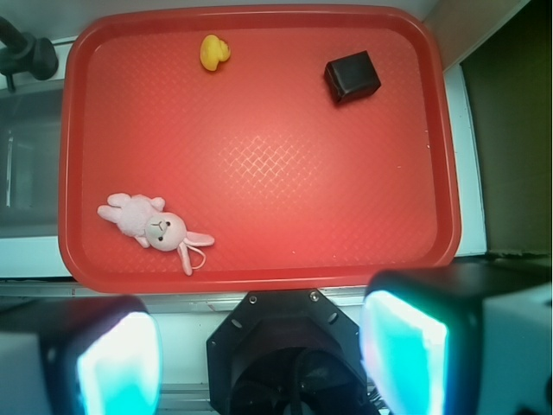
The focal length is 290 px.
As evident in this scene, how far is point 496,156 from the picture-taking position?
28.8 centimetres

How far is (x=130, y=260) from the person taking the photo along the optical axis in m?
0.288

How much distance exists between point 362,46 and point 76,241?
37.6 centimetres

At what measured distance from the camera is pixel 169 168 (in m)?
0.296

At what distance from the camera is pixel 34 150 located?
0.991ft

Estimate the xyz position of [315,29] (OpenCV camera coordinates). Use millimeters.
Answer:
(60, -205, 312)

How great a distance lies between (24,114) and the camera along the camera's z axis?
0.305 meters

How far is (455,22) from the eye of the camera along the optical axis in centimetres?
27.0

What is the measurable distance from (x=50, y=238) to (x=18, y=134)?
0.425 ft

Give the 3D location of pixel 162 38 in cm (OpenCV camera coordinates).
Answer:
(-11.1, -19.3, 30.7)

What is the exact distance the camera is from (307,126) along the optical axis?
11.94 inches

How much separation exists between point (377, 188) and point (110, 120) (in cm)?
29.4

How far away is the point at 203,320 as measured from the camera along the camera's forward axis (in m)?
0.286

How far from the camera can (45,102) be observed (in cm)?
30.6

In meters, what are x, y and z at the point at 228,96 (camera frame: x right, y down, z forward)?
(-0.037, -0.124, 0.303)

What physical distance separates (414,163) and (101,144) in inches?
13.26

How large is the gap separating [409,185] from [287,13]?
0.753 feet

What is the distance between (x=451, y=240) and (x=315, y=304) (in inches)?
6.23
